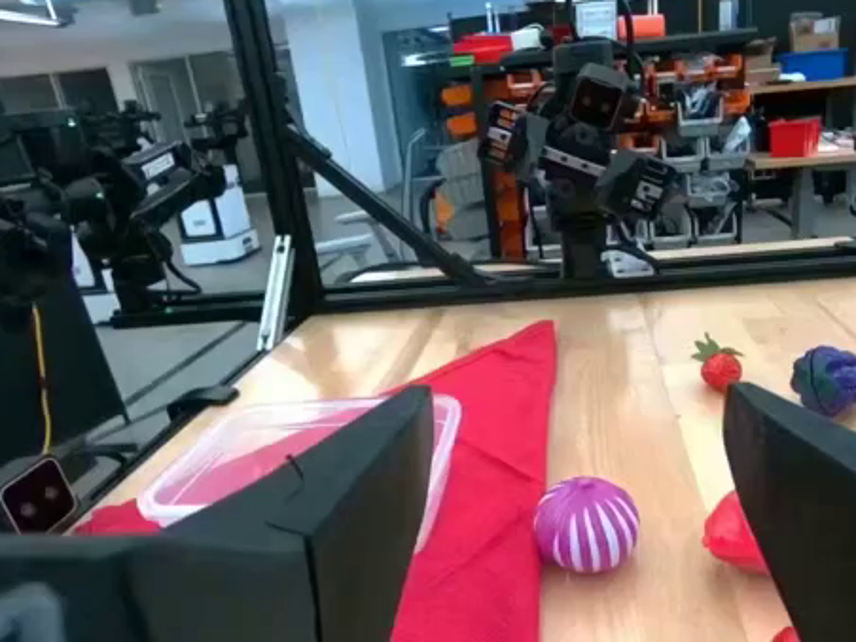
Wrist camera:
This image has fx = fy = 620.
Trimming the picture strip by strip from its top, does the strawberry at (718, 358) survive longer than the purple-white striped ball?

no

If the camera were pointing due north, would the strawberry at (718, 358) be east or west of the purple-white striped ball?

east

Which statement about distance from the camera is true: the purple-white striped ball is nearer or the strawberry at (718, 358) is nearer?

the purple-white striped ball is nearer

Which fits the blank to make this true, farther from or closer to: 'the strawberry at (718, 358) is ___ the camera than the purple-white striped ball'?

farther from

To widen the gap between the purple-white striped ball and the strawberry at (718, 358) by moving only the strawberry at (718, 358), should it be shoved right or left in the image?

right

